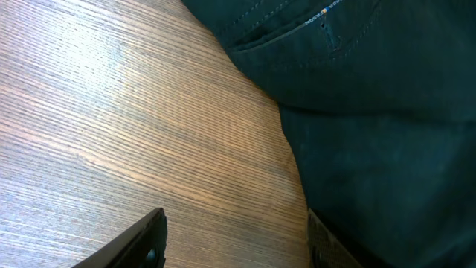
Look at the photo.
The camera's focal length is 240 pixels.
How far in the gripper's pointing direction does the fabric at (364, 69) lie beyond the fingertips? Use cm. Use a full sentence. Only counting the approach direction, the fabric at (364, 69) is forward of the fingertip plane by 7.7 centimetres.
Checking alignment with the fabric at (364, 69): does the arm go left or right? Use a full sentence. In the photo, the fabric at (364, 69) is found to the right of the gripper.
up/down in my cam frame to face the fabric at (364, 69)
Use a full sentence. Pointing the TCP at the fabric at (364, 69) means moving it in the image up.
